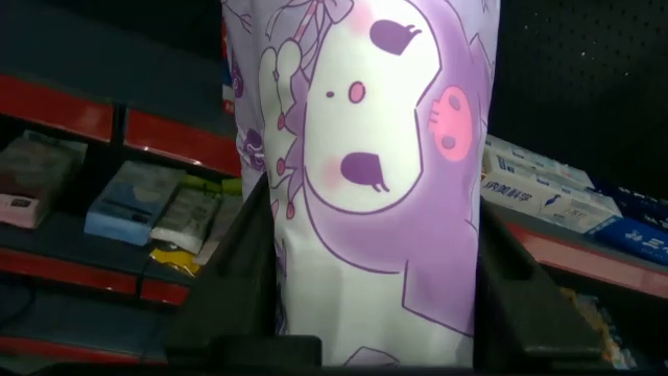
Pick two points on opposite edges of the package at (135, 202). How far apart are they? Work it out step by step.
True span: about 12.6 cm
Endpoints: (107, 187), (160, 216)
Span in pixels = sqrt((160 - 107)^2 + (216 - 187)^2) = 60 px
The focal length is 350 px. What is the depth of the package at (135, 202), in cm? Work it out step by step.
Distance = focal length * true span / span in pixels = 350 * 12.6 / 60 = 73.5 cm
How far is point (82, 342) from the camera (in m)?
0.909
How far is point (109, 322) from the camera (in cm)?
95.0
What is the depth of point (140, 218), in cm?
71.3
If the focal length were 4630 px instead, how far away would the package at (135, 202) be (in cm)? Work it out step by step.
Distance = focal length * true span / span in pixels = 4630 * 12.6 / 60 = 972.3 cm
